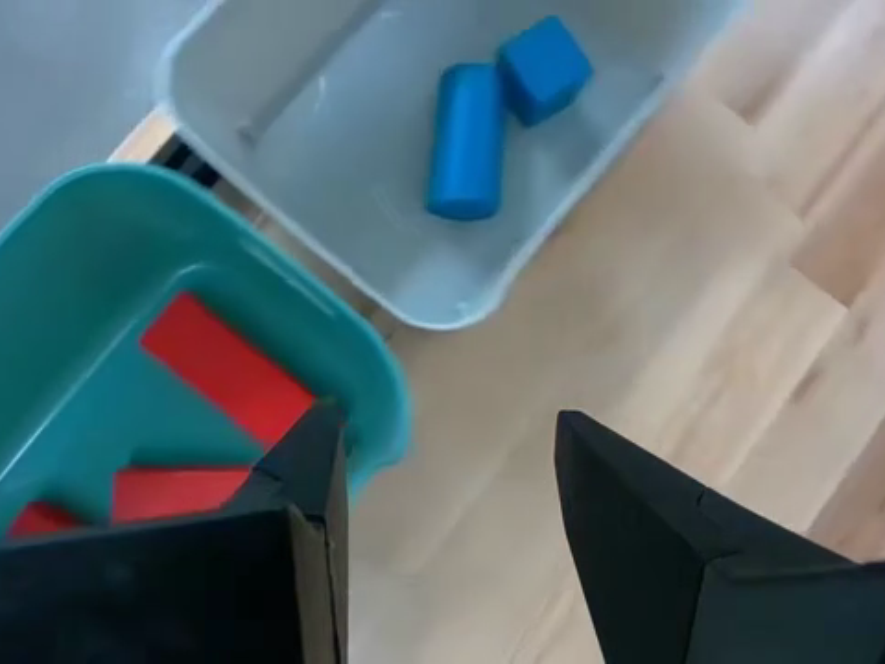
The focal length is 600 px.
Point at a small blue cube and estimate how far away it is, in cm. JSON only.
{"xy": [544, 65], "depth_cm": 25.5}
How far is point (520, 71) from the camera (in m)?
0.254
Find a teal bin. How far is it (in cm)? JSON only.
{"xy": [17, 399], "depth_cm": 24.6}
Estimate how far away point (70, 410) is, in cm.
25.8
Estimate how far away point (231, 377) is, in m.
0.254
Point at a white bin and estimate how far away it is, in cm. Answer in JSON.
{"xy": [299, 76], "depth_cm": 26.9}
